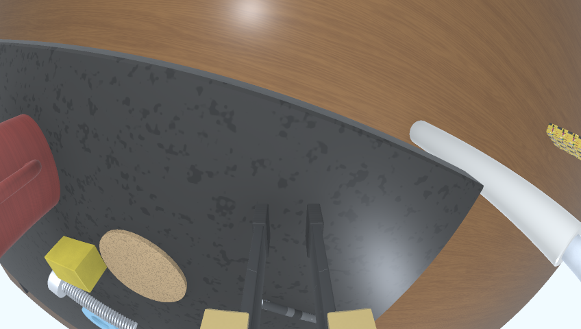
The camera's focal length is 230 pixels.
lateral delta fingertips to the block at x=76, y=262
Report lengths in centimeters. Count left as positive.
17.9
What's the distance to the coaster at x=142, y=266 from the camera position (centimeters)?
15.1
How far is the pen at x=288, y=311 from where the fingertips are (centimeters)?
9.9
How big is the sideways gap from the hand to the bolt at x=89, y=303, and which way (centimeters)? Count left as positive.
23.3
Is the gap between the fingertips and the spot at x=60, y=83 smaller than 34 centimetres? Return a boolean.
True
Do you know how far the fingertips are from the spot at x=154, y=242 (centimeters)?
10.3
How far is the spot at x=236, y=169 in front of your fingers, counting only the direction they point (centimeters)?
0.8
State whether the coaster at x=142, y=266 appears left or right of the gripper.
left
